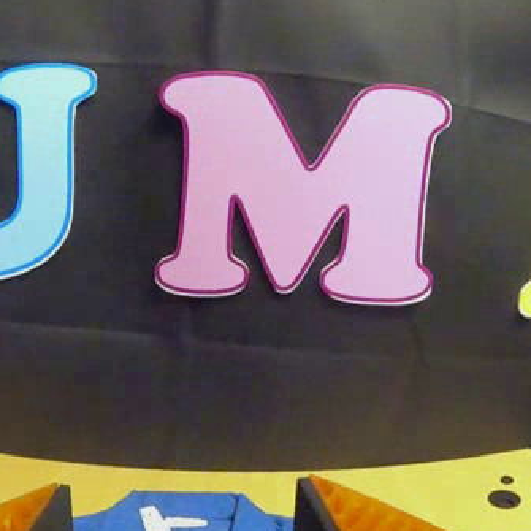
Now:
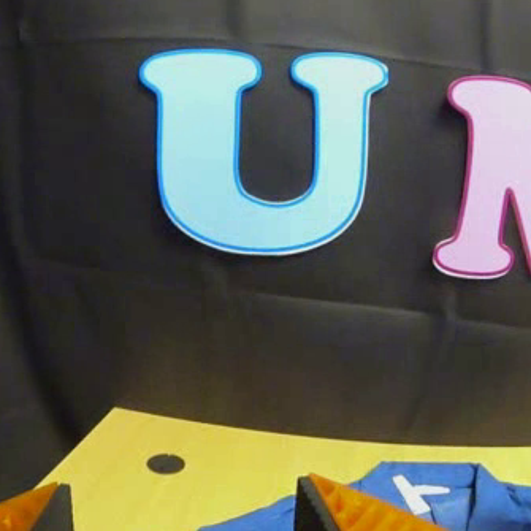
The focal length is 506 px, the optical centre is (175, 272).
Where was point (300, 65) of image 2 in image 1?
[3, 81]
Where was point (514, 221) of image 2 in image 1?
[244, 231]
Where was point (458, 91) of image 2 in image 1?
[171, 91]
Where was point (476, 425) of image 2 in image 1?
[245, 450]
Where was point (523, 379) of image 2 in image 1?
[291, 400]
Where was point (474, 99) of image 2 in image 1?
[189, 98]
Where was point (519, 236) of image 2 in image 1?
[252, 248]
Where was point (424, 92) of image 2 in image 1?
[141, 97]
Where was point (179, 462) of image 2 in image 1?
out of view
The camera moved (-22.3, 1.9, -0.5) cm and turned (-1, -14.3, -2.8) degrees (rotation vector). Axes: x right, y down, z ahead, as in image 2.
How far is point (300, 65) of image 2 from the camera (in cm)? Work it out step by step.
In image 1: (3, 81)
Lens distortion: too large to triangulate
Estimated depth ≈ 60.6 cm
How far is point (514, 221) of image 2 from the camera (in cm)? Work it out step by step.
In image 1: (244, 231)
Lens distortion: too large to triangulate
Estimated depth ≈ 58.0 cm
